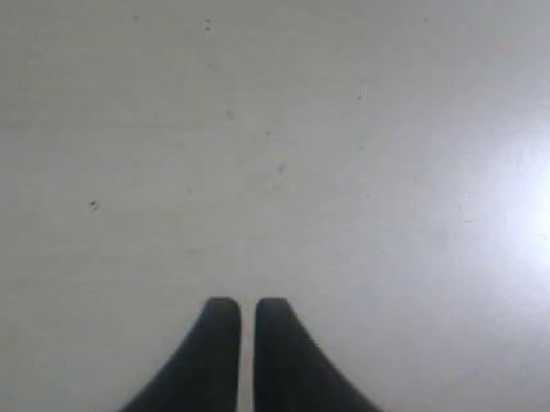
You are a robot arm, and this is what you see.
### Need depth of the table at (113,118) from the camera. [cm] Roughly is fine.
Approx. 20 cm.

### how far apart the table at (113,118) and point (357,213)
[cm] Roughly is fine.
Approx. 10 cm.

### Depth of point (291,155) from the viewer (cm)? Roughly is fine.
Approx. 24 cm.

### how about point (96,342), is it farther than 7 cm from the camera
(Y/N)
Y.

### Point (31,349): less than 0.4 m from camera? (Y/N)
Y.

